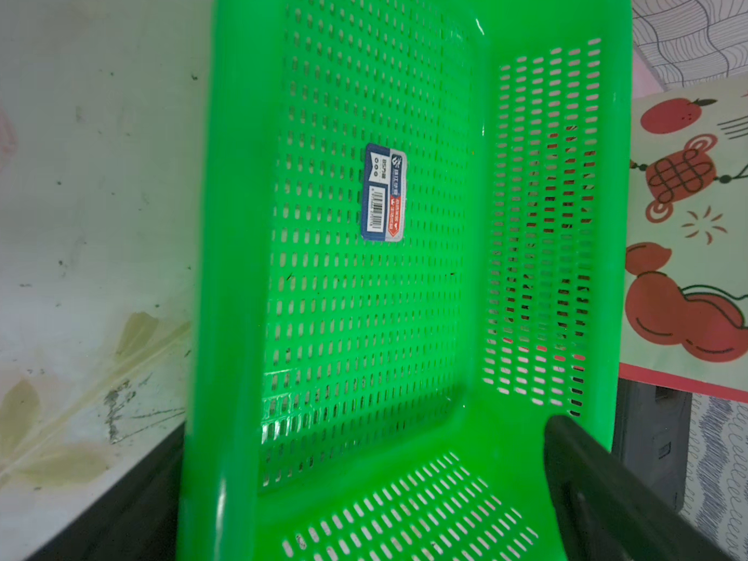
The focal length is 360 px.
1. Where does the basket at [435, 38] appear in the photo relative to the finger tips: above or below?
In the photo, the basket at [435, 38] is above the finger tips.
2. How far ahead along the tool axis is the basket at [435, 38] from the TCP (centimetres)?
Looks like 21cm.
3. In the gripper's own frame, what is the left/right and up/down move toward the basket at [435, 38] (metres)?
It's 0.04m to the right and 0.09m up.
